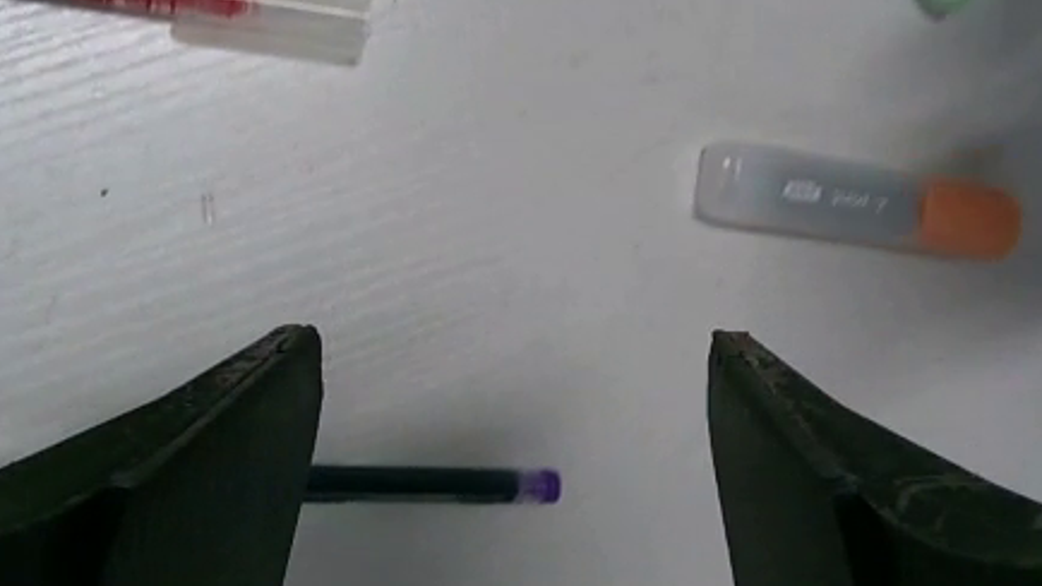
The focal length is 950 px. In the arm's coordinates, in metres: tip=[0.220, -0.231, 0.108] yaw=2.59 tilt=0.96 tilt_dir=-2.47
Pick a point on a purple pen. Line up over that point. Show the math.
Purple pen: at (430, 486)
Going straight down, the gripper lands at: (358, 309)
Gap right in the picture ~ 0.017 m
Gap up in the picture ~ -0.046 m
Picture right, in the arm's axes = (cos(yaw), sin(yaw)) = (cos(2.59), sin(2.59)) = (-0.852, 0.524)
Picture up, in the arm's axes = (-sin(yaw), cos(yaw)) = (-0.524, -0.852)
Move = gap right * picture right + gap up * picture up = 0.017 * (-0.852, 0.524) + (-0.046) * (-0.524, -0.852) = (0.010, 0.048) m
Goal = tip + move = (0.220, -0.231) + (0.010, 0.048) = (0.230, -0.183) m
Distance to move = sqrt(0.010**2 + 0.048**2) = 0.049 m
Lined up already (within 0.02 m)? 0.049 >= 0.02, so no
